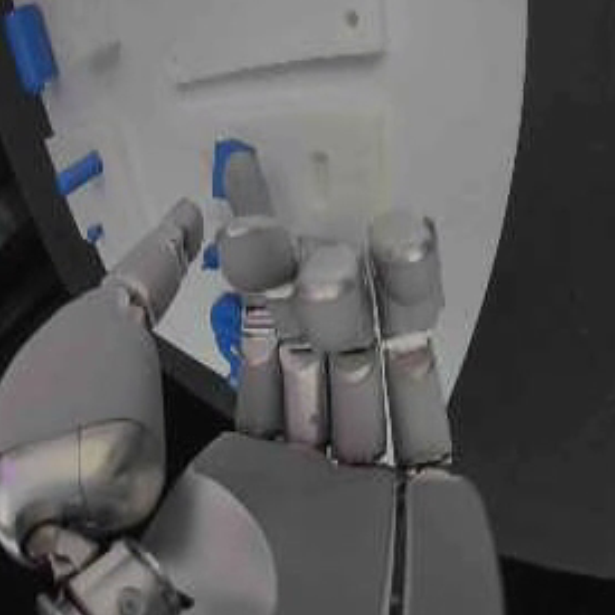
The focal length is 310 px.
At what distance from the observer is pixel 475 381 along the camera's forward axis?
0.538ft

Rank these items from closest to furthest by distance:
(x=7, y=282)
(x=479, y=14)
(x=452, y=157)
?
(x=479, y=14) → (x=452, y=157) → (x=7, y=282)

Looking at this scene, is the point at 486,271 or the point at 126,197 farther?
the point at 126,197

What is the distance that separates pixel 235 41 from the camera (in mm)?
102

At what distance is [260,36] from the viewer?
9.8 cm

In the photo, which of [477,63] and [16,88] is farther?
[16,88]

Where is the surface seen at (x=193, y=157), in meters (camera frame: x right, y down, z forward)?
(-0.063, -0.068, 0.154)

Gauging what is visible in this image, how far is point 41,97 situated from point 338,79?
0.32 metres

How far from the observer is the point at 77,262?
427 mm

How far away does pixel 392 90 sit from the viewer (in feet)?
0.32

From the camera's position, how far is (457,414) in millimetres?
186

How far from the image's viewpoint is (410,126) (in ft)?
0.34

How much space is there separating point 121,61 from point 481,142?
194 millimetres

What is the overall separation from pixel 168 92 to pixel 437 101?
0.14m

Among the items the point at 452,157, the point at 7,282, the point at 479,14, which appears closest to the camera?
the point at 479,14

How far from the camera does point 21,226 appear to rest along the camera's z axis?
483 millimetres

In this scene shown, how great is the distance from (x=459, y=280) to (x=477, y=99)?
0.06m

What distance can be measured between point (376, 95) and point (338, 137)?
0.02 meters

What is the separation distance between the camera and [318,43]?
0.09 metres

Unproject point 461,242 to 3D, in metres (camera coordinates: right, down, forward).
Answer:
(0.065, -0.019, 0.119)

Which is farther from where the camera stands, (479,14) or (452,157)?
(452,157)

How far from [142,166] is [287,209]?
11.9cm

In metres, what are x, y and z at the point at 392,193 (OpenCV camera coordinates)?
(0.036, -0.036, 0.121)
